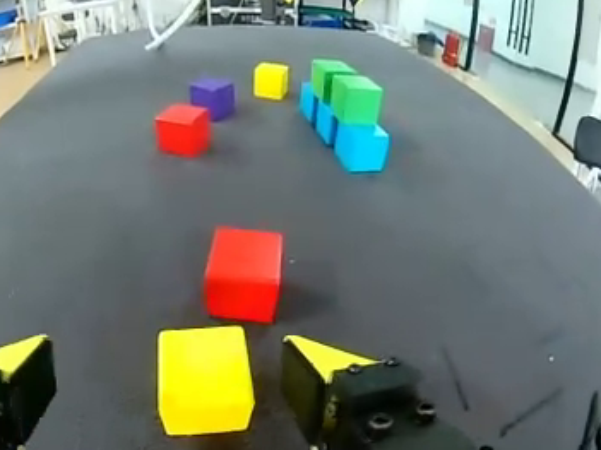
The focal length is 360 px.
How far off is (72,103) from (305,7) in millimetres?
4209

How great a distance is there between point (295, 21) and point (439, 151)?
398.1 cm

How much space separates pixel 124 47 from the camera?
0.519m

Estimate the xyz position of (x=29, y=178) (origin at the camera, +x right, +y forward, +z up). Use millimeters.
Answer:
(-197, 212, 35)

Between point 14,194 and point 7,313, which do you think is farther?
point 14,194

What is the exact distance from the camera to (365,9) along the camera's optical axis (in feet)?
13.791

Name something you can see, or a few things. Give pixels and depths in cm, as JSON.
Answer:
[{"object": "red cube", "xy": [242, 272], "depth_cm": 14.2}]

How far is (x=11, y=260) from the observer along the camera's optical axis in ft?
0.504

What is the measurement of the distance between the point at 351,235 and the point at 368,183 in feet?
0.202

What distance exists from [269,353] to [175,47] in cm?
54.0

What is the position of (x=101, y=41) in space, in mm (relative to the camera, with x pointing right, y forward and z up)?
(-356, 553, 359)

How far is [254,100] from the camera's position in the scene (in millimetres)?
359

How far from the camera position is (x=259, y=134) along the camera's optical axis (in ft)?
0.977

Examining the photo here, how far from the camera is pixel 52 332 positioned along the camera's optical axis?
0.426 feet

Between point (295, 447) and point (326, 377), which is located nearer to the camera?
point (326, 377)

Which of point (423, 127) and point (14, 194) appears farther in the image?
point (423, 127)

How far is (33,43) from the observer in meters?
2.958

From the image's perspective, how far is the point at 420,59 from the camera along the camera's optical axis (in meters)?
0.631
